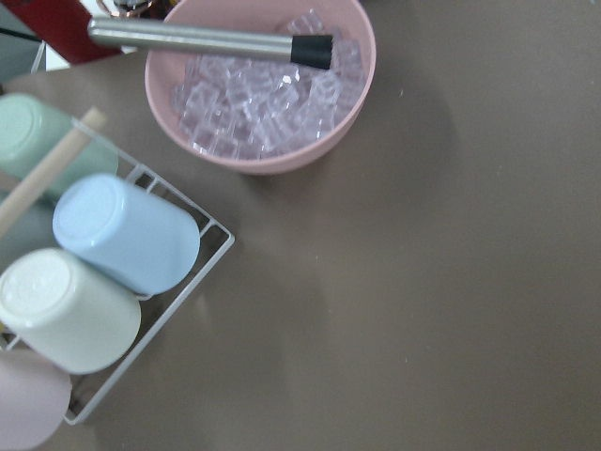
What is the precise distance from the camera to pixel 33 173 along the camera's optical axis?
0.281 meters

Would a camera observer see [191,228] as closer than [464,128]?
Yes

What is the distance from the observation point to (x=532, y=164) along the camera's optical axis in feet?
1.340

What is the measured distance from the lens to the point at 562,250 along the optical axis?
386 millimetres

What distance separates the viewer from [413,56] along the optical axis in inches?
17.89

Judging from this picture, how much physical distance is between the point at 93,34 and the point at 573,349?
49.1 cm

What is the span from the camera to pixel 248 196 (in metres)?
0.440

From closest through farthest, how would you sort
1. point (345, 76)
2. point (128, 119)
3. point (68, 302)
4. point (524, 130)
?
point (68, 302) < point (345, 76) < point (524, 130) < point (128, 119)

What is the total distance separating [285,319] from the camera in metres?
0.403

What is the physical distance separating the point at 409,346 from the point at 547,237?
0.158 metres

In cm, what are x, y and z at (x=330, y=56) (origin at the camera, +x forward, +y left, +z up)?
(38.2, -2.5, 15.0)

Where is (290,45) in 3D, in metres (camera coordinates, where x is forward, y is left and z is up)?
(0.374, 0.009, 0.156)

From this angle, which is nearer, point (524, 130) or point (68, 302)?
point (68, 302)

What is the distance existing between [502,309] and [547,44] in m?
0.271

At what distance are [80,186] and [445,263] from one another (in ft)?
0.994

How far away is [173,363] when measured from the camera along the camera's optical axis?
1.335 feet

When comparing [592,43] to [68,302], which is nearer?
[68,302]

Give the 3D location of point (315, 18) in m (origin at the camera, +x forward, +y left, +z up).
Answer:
(0.411, -0.013, 0.198)

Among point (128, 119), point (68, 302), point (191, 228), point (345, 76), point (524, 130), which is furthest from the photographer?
point (128, 119)

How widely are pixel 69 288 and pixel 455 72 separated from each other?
1.304ft

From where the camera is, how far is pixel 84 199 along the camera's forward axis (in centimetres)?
28.3

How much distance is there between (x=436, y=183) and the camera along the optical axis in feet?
1.366

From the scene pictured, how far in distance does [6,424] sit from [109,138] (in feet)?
0.986
